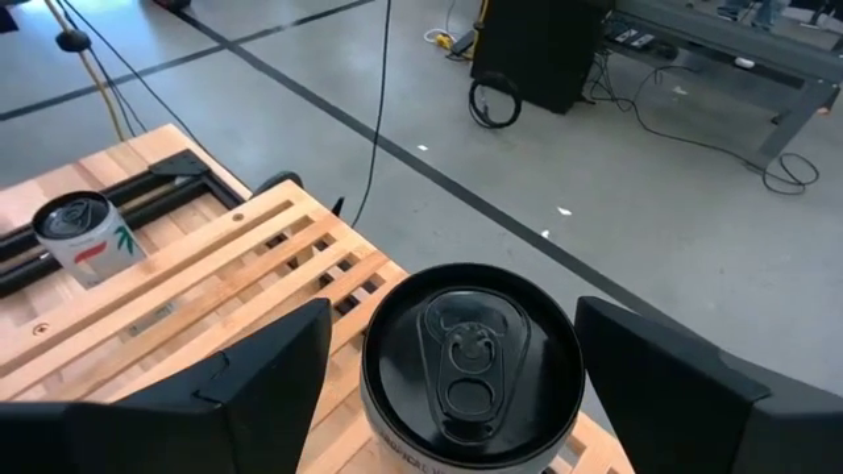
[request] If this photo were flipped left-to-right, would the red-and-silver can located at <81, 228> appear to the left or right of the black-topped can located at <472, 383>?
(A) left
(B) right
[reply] B
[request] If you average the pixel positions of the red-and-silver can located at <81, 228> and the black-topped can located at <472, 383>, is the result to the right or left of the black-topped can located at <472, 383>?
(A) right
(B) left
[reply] B
